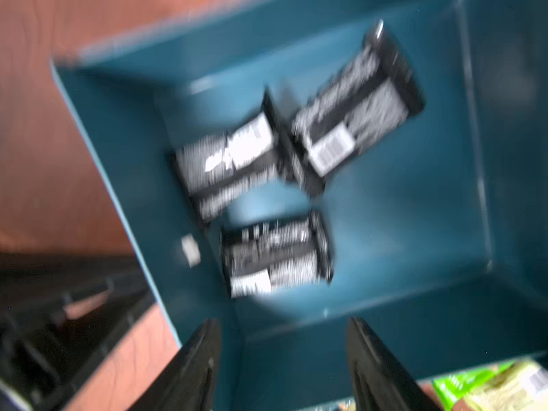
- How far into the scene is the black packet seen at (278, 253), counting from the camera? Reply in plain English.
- The z-distance from the camera to the black packet seen at (278, 253) is 0.154 meters.
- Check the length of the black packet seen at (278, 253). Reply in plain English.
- Physically, the black packet seen at (278, 253) is about 0.075 meters in length.
